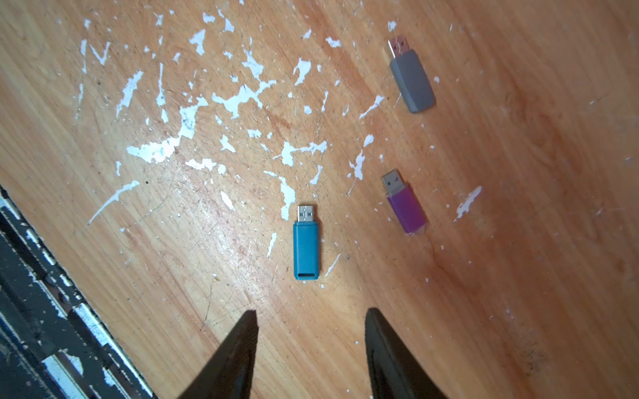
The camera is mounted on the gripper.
If a scanner read this picture from top to bottom, which of the grey plastic usb drive at (411, 81) or the purple plastic usb drive at (406, 206) would get scanned first?
the grey plastic usb drive

If you scatter-plot the objects' pixel coordinates on matplotlib's default y-up axes without inverting them, which of the grey plastic usb drive at (411, 81) or the purple plastic usb drive at (406, 206) is plotted higher?
the purple plastic usb drive

If this photo were flipped horizontally, left to right, would the matching teal-blue plastic usb drive at (306, 248) be on the left or right side of the purple plastic usb drive at (406, 206)?
right

If the matching teal-blue plastic usb drive at (306, 248) should be pushed away from the purple plastic usb drive at (406, 206), do the fingers go on its left or right side in the camera image?
right

